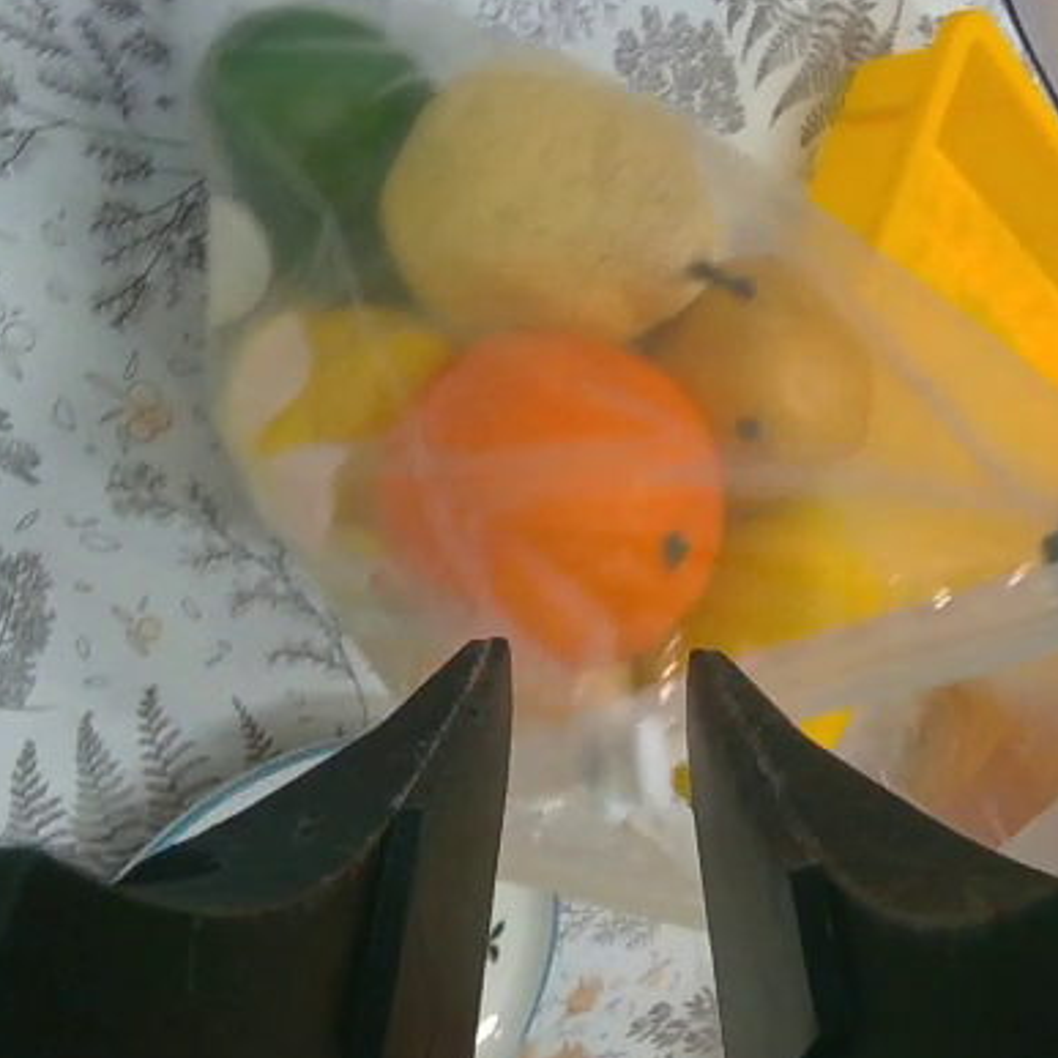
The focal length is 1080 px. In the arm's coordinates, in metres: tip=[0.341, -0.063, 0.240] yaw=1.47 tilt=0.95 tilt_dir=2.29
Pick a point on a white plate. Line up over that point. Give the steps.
White plate: pixel (520, 947)
Where the gripper would land: (68, 469)
Offset right in the picture ≈ 0.152 m
Offset up in the picture ≈ -0.222 m
Picture right, in the arm's axes = (cos(yaw), sin(yaw)) = (cos(1.47), sin(1.47)) = (0.101, 0.995)
Picture up, in the arm's axes = (-sin(yaw), cos(yaw)) = (-0.995, 0.101)
Move = offset right × picture right + offset up × picture up = 0.152 × (0.101, 0.995) + (-0.222) × (-0.995, 0.101) = (0.236, 0.129) m
Goal = tip + move = (0.341, -0.063) + (0.236, 0.129) = (0.577, 0.066) m
Length of the move = √(0.236² + 0.129²) = 0.269 m
Already lined up (within 0.02 m)? 0.269 ≥ 0.02, so no
